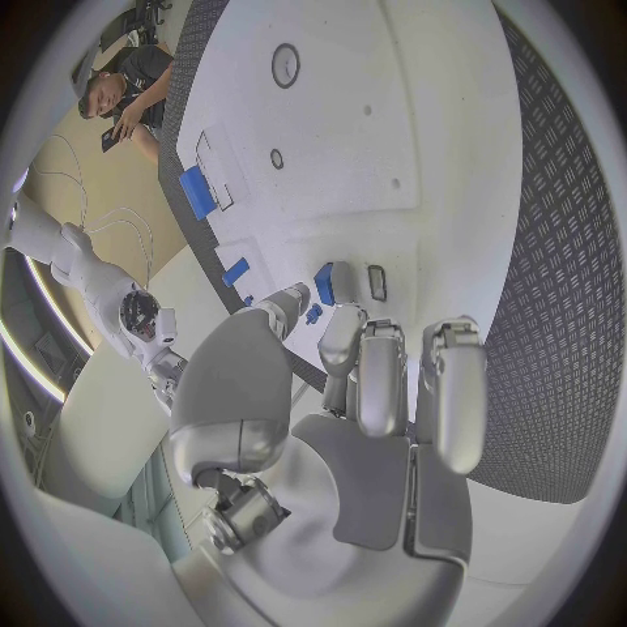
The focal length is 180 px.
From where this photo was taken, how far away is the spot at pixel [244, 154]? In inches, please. Approximately 4.9 in.
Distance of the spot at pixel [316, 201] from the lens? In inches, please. Estimated at 4.1 in.
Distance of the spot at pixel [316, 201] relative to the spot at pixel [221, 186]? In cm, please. That's roughly 11.2 cm.
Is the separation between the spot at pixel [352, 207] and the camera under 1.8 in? no
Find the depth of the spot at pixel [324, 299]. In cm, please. It's about 13.0 cm away.
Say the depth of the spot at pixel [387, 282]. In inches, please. Looks like 4.3 in.
